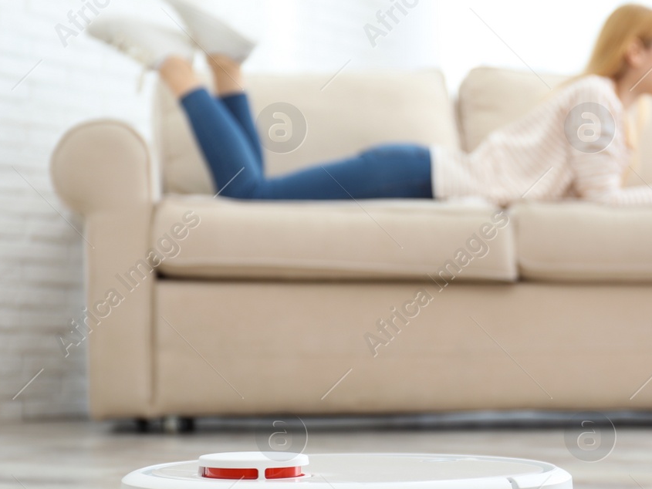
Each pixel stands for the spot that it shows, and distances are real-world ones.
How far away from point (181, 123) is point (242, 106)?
34 cm

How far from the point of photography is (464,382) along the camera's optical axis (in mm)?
2567

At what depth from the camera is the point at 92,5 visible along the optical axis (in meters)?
3.57

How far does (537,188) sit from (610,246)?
384 millimetres

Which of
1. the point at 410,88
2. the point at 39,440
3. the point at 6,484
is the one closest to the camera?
the point at 6,484

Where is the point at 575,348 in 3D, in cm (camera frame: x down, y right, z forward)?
(24, 59, 259)

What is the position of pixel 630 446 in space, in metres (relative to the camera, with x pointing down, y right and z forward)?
(0.38, 0.58, 2.07)

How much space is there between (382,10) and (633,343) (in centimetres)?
243

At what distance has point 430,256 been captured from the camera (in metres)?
2.54

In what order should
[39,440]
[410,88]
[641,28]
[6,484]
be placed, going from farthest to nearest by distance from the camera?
[410,88], [641,28], [39,440], [6,484]

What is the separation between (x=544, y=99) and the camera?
3.40 metres

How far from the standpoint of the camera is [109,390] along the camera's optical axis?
256 centimetres

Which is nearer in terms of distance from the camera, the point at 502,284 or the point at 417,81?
the point at 502,284

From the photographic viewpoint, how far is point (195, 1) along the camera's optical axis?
2920 millimetres

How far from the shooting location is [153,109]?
347 cm

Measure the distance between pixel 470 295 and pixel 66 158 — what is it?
3.21ft

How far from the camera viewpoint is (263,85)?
135 inches

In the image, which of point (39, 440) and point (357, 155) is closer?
point (39, 440)

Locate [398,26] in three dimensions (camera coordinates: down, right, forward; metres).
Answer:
(-0.88, 0.29, 4.56)

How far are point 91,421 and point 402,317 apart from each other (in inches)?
41.4

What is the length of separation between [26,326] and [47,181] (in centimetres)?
43

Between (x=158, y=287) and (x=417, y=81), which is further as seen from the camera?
(x=417, y=81)

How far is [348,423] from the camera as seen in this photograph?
297 cm
